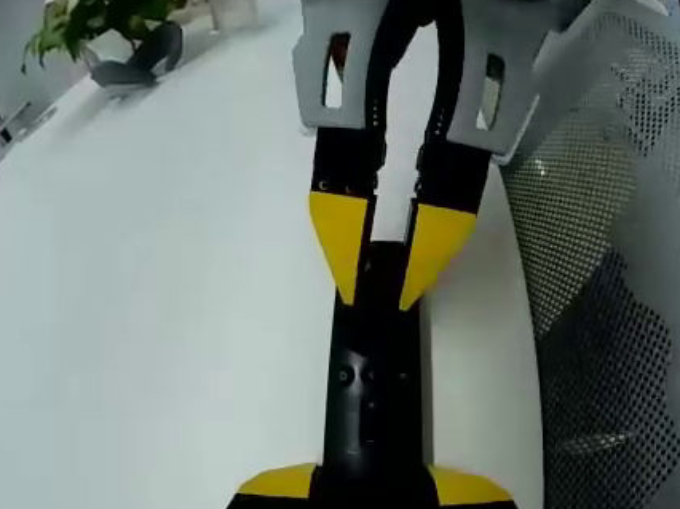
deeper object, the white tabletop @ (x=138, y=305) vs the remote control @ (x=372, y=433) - the white tabletop
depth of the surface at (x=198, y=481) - 12.2cm
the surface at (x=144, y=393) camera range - 15.0cm
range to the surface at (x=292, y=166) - 23.9cm
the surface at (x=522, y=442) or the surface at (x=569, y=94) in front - the surface at (x=522, y=442)
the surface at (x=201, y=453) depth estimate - 13.0cm
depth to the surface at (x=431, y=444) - 12.3cm
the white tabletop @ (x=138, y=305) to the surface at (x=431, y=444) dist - 18.4cm
